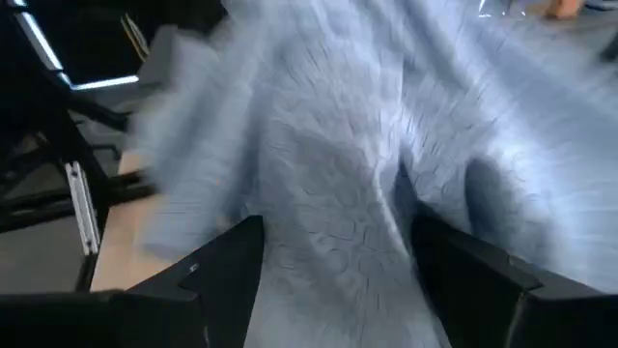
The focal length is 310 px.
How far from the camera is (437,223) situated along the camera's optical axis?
9.7 cm

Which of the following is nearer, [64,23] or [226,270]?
[226,270]

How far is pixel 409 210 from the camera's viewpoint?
10.1 centimetres

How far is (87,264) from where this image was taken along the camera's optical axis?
0.495m

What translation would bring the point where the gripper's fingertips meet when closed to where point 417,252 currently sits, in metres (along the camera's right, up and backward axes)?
(0.023, -0.006, 0.009)

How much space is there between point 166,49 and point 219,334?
1.266 metres

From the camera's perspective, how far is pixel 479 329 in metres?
0.071

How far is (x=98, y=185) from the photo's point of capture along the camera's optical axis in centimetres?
55.3

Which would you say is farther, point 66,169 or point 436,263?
point 66,169

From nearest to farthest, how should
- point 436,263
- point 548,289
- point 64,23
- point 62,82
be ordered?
point 548,289
point 436,263
point 62,82
point 64,23

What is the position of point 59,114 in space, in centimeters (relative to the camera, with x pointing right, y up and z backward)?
(-38.0, 9.1, -46.5)

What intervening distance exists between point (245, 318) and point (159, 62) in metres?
1.129

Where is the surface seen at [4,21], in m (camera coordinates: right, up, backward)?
(-0.377, 0.187, -0.381)

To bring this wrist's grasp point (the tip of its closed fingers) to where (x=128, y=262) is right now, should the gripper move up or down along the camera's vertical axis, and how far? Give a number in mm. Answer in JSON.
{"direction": "down", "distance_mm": 122}

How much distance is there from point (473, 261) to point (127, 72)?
11.014 ft

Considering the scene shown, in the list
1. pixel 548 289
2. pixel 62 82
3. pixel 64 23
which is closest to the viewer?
pixel 548 289

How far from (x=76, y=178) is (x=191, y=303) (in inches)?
23.65

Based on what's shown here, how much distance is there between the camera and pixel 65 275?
48.0 cm

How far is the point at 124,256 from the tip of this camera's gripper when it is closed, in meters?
0.527

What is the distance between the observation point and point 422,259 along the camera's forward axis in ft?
0.319

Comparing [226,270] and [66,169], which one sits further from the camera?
[66,169]

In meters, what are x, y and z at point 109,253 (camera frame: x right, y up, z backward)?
(-0.338, -0.131, -0.516)

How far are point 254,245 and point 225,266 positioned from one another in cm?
1.8

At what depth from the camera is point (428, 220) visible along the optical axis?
0.097 metres

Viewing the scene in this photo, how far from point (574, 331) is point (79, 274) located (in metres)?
0.605

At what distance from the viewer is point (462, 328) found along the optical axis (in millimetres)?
77

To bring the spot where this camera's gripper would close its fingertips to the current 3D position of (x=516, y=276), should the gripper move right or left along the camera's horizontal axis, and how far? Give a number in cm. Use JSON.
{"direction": "right", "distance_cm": 3.2}
